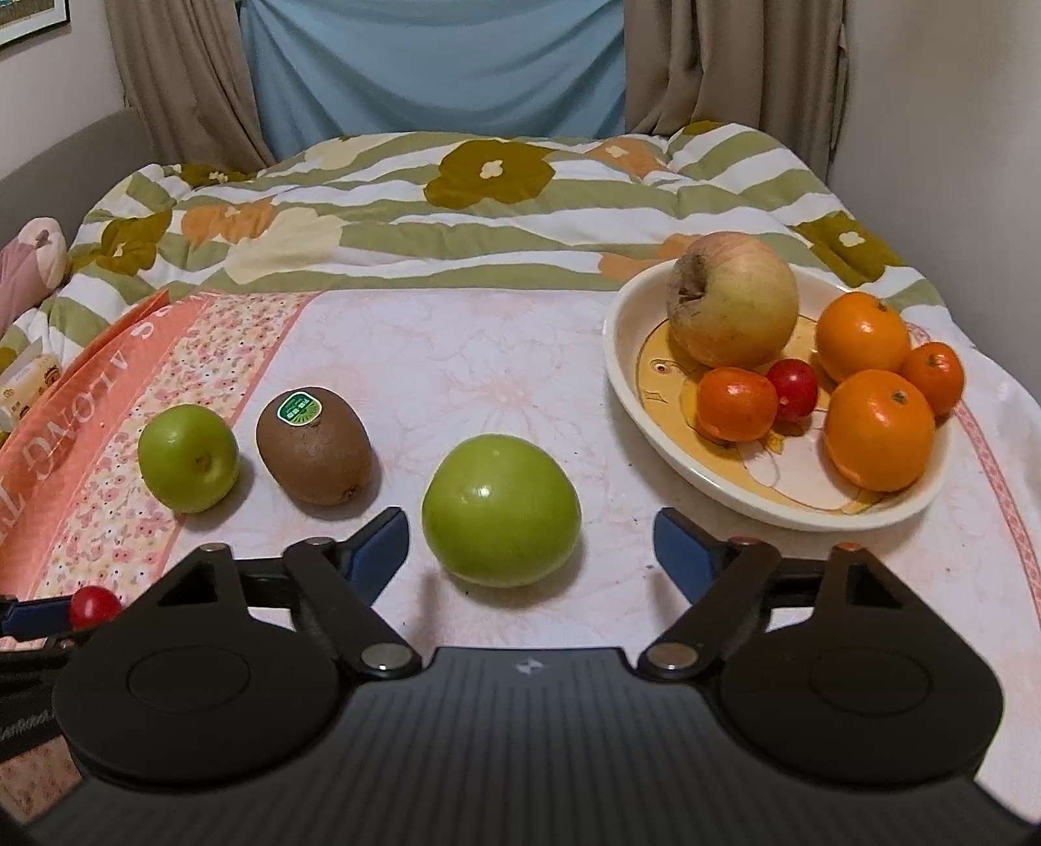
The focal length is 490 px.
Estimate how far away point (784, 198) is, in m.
0.84
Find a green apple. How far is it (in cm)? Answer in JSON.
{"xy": [501, 511], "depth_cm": 15.4}
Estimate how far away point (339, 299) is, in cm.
32.8
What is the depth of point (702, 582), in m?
0.10
